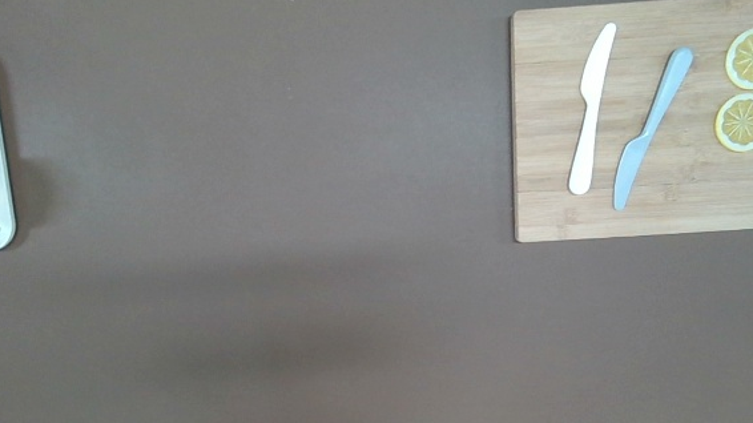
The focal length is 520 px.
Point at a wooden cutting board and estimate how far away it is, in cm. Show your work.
Location: (693, 185)
Opposite edges: (659, 1), (673, 231)
Span in pixels = √((673 − 659)² + (231 − 1)²) = 230 px
Actual span ≈ 23.8 cm
Depth = focal length × actual span / span in pixels = 520 × 23.8 / 230 = 53.8 cm
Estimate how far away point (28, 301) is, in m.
0.60
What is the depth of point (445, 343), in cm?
60.2
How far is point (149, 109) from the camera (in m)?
0.55
